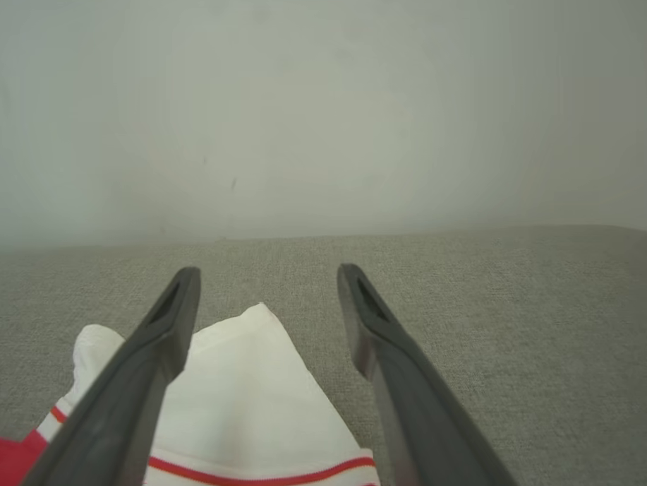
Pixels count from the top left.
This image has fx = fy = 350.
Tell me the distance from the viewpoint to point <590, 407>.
Approx. 6.5 in.
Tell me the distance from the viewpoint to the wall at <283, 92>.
Approx. 12.4 in.
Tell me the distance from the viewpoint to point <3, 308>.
Approx. 7.0 in.
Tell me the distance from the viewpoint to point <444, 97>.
Approx. 13.0 in.
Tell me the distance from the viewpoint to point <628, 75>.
Approx. 13.4 in.
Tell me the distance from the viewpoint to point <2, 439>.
Approx. 4.9 in.
